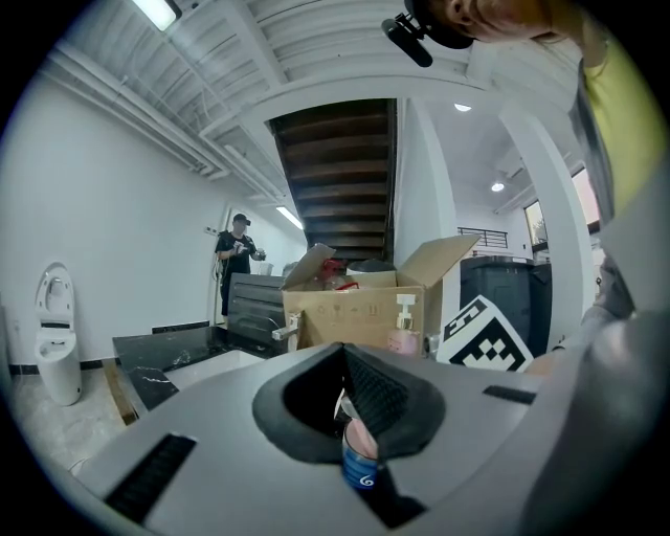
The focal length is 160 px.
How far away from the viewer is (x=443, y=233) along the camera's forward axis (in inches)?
27.74

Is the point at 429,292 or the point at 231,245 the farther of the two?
the point at 231,245

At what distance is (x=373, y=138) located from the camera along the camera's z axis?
4.455 feet

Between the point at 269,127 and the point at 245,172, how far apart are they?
2.835ft

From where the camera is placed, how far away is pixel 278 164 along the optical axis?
6.111 ft

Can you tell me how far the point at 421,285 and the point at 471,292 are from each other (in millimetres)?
548

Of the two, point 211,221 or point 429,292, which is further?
point 211,221

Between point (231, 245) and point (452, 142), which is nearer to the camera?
point (231, 245)

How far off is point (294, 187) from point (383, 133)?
1.230 m

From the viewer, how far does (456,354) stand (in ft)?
0.321

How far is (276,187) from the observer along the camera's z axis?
7.878 feet

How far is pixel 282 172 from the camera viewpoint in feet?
6.635

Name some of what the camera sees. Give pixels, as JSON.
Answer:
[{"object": "pink cup", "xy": [362, 459]}]

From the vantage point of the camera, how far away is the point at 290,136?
4.683 ft

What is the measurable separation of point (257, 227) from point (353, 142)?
2544mm

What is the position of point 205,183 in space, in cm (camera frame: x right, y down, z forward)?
(-197.3, -124.9, 180.0)

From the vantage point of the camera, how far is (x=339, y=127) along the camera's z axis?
1.300 m

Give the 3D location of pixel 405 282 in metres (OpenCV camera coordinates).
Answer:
(0.351, 0.079, 0.775)
